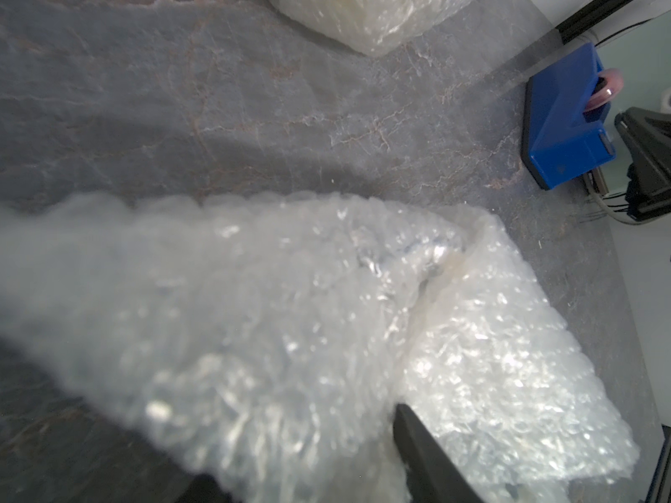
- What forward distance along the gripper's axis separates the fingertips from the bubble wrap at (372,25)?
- 8.7cm
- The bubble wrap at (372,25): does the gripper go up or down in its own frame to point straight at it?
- Up
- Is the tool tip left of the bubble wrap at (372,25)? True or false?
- True
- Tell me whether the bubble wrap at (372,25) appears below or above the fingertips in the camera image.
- Above
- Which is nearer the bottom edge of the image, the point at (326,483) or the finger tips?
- The point at (326,483)
